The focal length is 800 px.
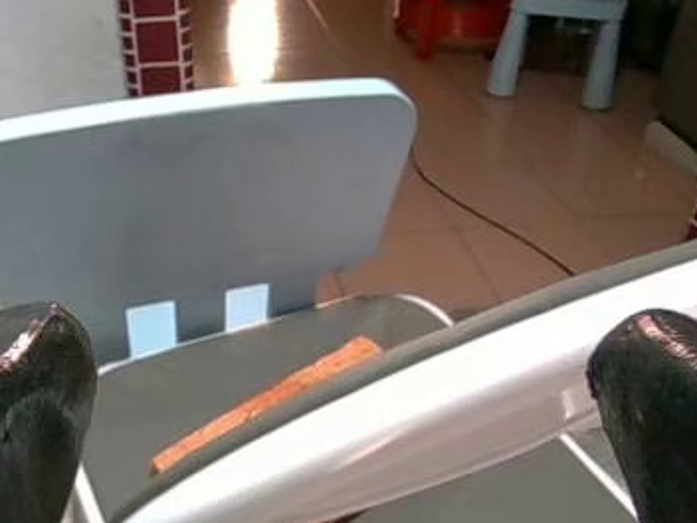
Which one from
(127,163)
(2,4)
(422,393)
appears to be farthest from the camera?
(2,4)

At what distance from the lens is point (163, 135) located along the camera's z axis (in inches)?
24.09

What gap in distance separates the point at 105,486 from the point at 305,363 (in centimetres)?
21.3

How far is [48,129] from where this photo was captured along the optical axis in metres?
0.573

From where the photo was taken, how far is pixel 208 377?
69.4 centimetres

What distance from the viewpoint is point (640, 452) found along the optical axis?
9.3 centimetres

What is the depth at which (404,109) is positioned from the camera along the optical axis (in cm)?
68.8

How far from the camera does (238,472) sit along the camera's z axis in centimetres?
20.5

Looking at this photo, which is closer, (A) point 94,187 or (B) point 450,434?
(B) point 450,434

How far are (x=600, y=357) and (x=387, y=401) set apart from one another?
0.101 m

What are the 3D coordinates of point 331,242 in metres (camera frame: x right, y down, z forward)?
(-0.018, -0.017, 0.758)

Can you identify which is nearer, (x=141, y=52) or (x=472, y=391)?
(x=472, y=391)

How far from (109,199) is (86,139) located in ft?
0.186

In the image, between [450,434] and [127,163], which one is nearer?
[450,434]

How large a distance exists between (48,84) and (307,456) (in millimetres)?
851

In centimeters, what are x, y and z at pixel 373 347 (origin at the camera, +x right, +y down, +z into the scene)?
(1.9, 7.2, 65.6)

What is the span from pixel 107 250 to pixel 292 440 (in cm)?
49.2

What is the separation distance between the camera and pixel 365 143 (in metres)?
0.695

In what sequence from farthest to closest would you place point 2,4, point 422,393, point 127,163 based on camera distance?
point 2,4 > point 127,163 > point 422,393

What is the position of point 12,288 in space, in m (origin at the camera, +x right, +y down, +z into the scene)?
(-0.280, 0.022, 0.636)

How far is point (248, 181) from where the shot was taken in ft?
2.199

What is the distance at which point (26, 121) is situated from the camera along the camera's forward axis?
1.905ft
